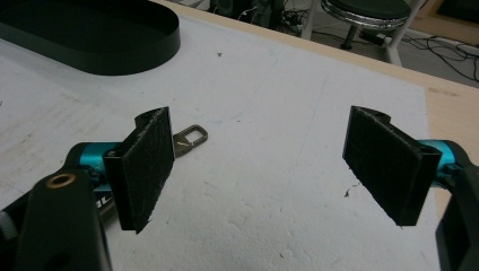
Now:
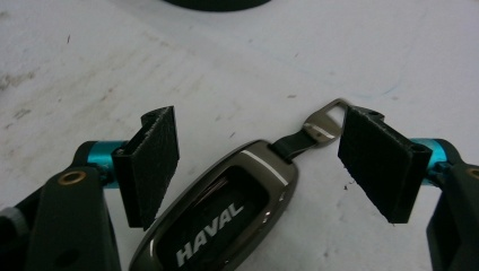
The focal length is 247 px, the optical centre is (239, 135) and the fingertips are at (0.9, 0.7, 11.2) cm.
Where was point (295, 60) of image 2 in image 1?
[172, 103]
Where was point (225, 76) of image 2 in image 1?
[119, 118]
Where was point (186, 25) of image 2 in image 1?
[96, 86]
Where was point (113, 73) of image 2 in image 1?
[33, 124]
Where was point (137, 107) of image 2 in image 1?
[49, 145]
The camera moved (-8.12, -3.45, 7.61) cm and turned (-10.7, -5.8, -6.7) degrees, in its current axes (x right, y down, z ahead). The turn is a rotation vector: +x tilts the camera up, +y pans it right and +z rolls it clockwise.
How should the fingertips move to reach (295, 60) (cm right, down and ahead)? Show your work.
Match in image 1: (172, 103)
Lens distortion: small
Corrected for the turn = (172, 103) rotated by (10.7, 5.8, 6.7) degrees = (203, 49)
Parallax in x = 203 - 295 = -92 px
Pixels from centre = 203 - 239 = -36 px
Depth = (focal length * move right - pixels from centre * move ahead) / parallax = (247 * (-8.12) - (-36) * 7.61) / (-92) = (-2005.64 - (-273.96)) / (-92) = -1731.68 / (-92) = 18.8 cm
Right of the camera = (x - centre x) * depth / focal length = (295 - 239) * 18.8 / 247 = 4.3 cm
Down from the camera = (y - centre y) * depth / focal length = (60 - 135) * 18.8 / 247 = -5.7 cm
From the fingertips = (right, down, depth) - fingertips = (4.3, -5.7, 18.8) - (0.9, 0.7, 11.2) = (3.4, -6.4, 7.6) cm
Between the fingers? no
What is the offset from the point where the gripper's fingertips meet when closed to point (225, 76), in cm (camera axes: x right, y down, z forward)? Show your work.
Match in image 1: (119, 118)
Lens distortion: small
Corrected for the turn = (119, 118) rotated by (10.7, 5.8, 6.7) degrees = (150, 60)
Parallax in x = 150 - 225 = -75 px
Pixels from centre = 150 - 239 = -89 px
Depth = (focal length * move right - pixels from centre * move ahead) / parallax = (247 * (-8.12) - (-89) * 7.61) / (-75) = (-2005.64 - (-677.29)) / (-75) = -1328.35 / (-75) = 17.7 cm
Right of the camera = (x - centre x) * depth / focal length = (225 - 239) * 17.7 / 247 = -1.0 cm
Down from the camera = (y - centre y) * depth / focal length = (76 - 135) * 17.7 / 247 = -4.2 cm
From the fingertips = (right, down, depth) - fingertips = (-1.0, -4.2, 17.7) - (0.9, 0.7, 11.2) = (-1.9, -4.9, 6.5) cm
Between the fingers? no
